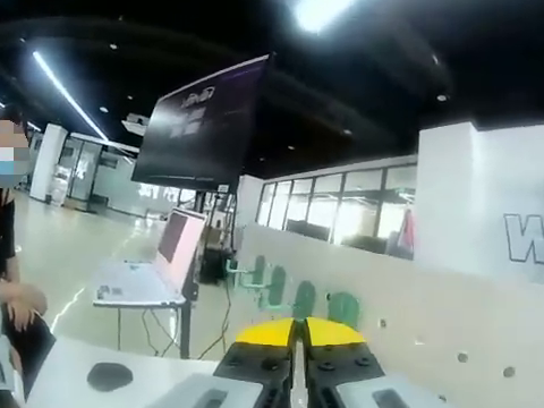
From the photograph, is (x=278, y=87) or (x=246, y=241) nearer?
(x=246, y=241)

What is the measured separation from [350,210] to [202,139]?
392.6 centimetres

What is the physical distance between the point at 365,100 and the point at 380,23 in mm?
1107

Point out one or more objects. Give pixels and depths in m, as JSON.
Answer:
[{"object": "green chair", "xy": [304, 296], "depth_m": 0.185}]

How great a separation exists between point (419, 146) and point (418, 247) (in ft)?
4.05

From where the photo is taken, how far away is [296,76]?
2389 millimetres

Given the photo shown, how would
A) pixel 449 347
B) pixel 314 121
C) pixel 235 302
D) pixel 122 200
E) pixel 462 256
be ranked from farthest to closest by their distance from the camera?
pixel 122 200, pixel 314 121, pixel 462 256, pixel 235 302, pixel 449 347

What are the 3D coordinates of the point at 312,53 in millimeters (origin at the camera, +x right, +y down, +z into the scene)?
(361, -1482, 2003)

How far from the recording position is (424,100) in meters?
2.05

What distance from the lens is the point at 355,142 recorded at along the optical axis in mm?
3432

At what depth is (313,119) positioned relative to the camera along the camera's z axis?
317.0cm

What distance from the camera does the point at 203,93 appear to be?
0.63 metres

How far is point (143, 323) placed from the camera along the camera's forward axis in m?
1.90

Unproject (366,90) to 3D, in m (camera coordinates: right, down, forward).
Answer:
(1.019, -1.271, 2.288)

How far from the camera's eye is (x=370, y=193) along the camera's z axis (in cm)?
387.2

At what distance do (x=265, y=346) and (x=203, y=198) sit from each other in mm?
703

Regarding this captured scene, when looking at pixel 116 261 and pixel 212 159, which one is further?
pixel 116 261

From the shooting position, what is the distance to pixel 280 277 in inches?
8.94
